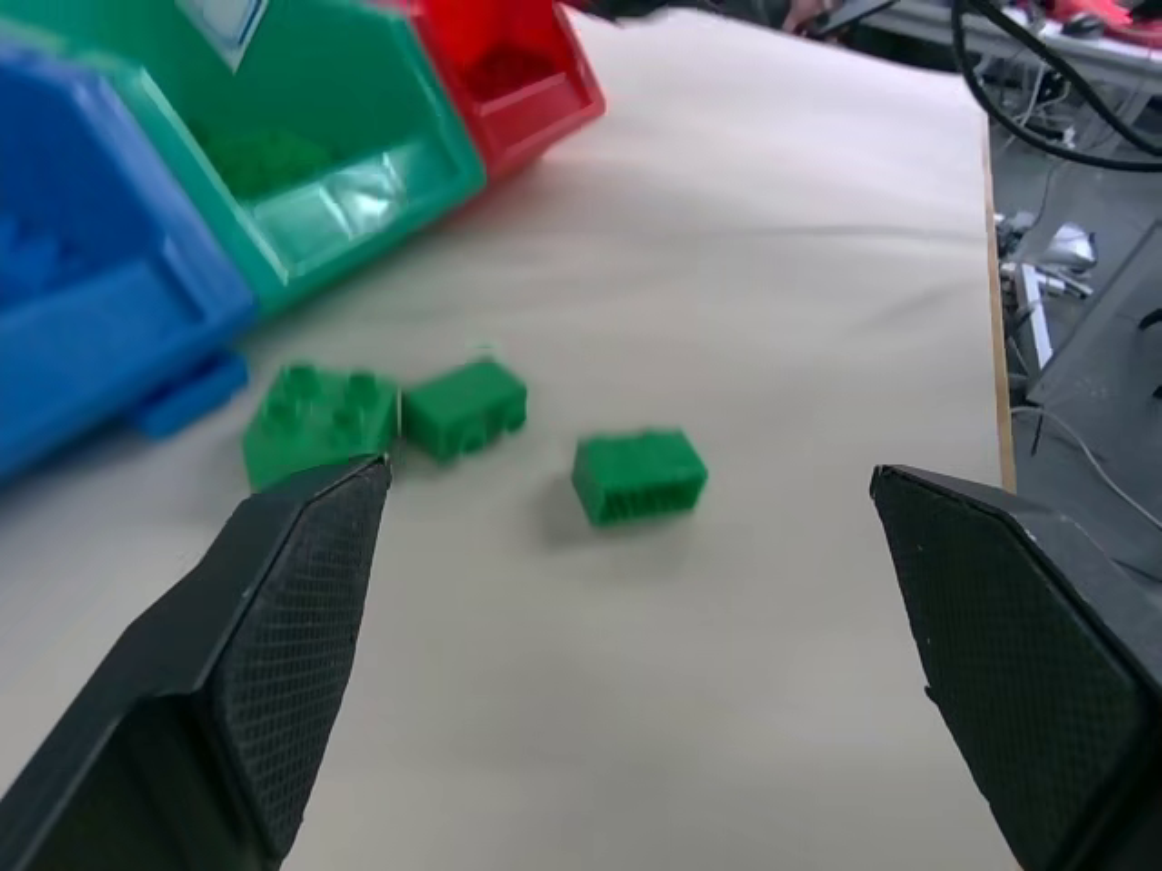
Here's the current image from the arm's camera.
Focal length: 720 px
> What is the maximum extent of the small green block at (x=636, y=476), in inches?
1.3 in
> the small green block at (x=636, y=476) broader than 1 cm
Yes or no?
yes
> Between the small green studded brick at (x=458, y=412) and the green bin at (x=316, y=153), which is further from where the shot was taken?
the green bin
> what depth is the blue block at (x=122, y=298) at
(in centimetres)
16.2 cm
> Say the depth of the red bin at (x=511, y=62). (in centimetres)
34.6 cm
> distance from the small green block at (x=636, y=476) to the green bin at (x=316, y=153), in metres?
0.182 m
